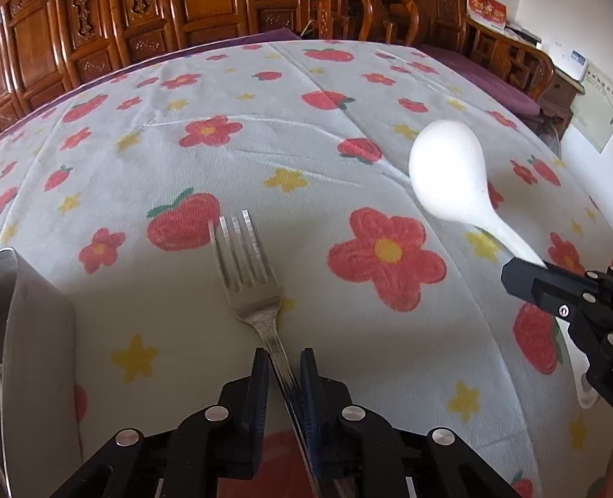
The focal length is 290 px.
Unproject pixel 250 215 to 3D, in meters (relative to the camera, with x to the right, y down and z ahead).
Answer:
(-0.034, -0.021, 0.176)

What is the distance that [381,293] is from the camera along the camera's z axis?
0.15 metres

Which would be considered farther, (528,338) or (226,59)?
(226,59)

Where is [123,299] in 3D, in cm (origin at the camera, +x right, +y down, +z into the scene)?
(-10.1, 2.6, 13.8)

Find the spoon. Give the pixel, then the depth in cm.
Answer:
[447,171], 12.6 cm

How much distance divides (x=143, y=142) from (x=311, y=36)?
0.86 meters

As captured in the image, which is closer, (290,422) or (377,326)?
(290,422)

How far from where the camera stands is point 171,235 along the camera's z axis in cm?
16.5

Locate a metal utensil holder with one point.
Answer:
[24,304]

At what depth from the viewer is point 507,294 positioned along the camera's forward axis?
153 mm

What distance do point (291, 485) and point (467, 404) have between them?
0.305ft

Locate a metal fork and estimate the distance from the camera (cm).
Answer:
[248, 275], 14.8 cm

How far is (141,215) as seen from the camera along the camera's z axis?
174 millimetres

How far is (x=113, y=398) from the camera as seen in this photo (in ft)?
0.35

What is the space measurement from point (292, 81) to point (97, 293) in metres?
0.30

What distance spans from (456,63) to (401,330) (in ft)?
3.63

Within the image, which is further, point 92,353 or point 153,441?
point 92,353

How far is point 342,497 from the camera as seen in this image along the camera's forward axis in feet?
0.29

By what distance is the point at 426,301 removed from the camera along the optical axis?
148 mm

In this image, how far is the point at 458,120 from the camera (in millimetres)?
288
